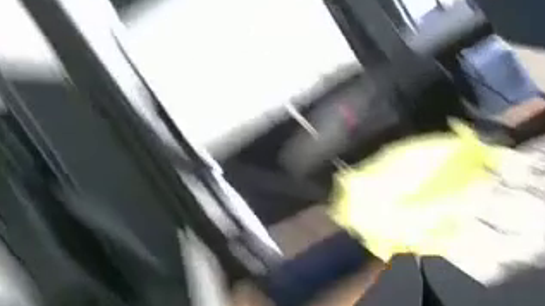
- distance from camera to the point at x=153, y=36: 367 centimetres
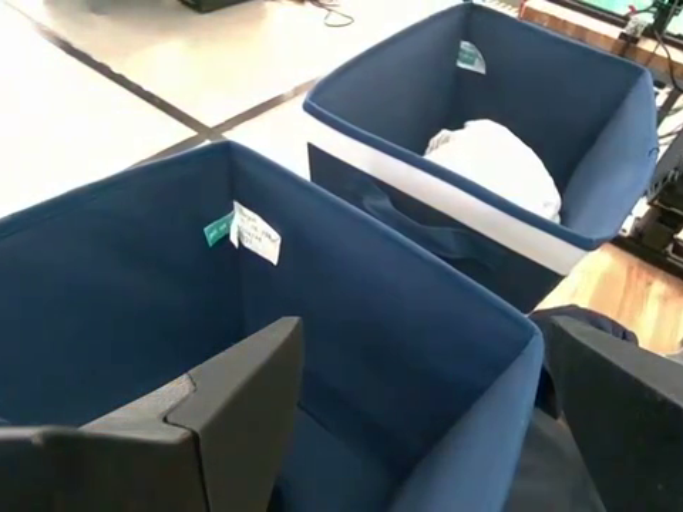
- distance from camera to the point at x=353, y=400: 40 centimetres
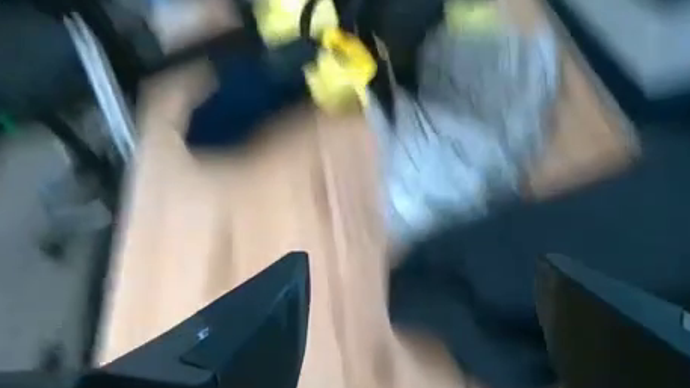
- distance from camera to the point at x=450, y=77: 46 centimetres
